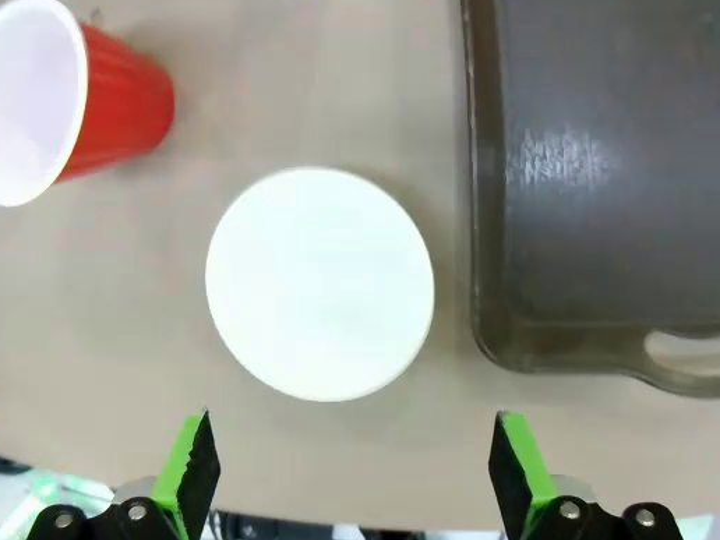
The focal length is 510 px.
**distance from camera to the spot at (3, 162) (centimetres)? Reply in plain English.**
From the lens, the spot at (3, 162) is about 19.7 centimetres away.

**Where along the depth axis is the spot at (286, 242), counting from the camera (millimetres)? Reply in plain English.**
From the lens, the spot at (286, 242) is about 237 millimetres away.

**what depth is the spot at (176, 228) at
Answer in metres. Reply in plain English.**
Seen from the camera, the spot at (176, 228) lies at a depth of 0.298 metres.

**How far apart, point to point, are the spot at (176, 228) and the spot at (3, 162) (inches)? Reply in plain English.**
In the real scene, the spot at (176, 228) and the spot at (3, 162) are separated by 4.7 inches, point to point.

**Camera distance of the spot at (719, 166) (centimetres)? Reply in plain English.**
The spot at (719, 166) lies at roughly 23.0 centimetres from the camera.

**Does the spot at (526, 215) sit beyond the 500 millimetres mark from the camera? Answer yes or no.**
no

